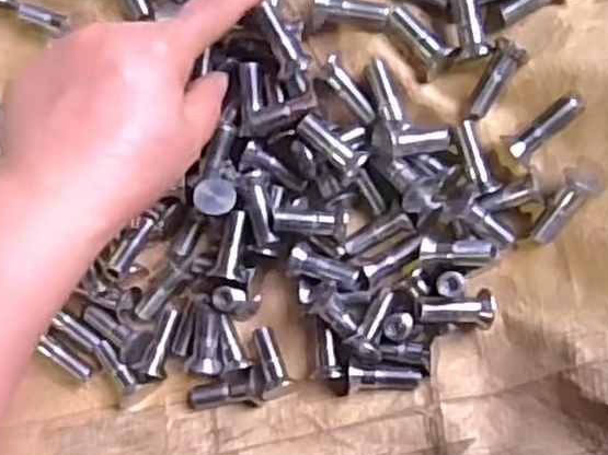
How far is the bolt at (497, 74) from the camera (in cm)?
36.5
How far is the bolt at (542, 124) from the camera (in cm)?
35.8
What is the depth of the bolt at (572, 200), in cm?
36.2
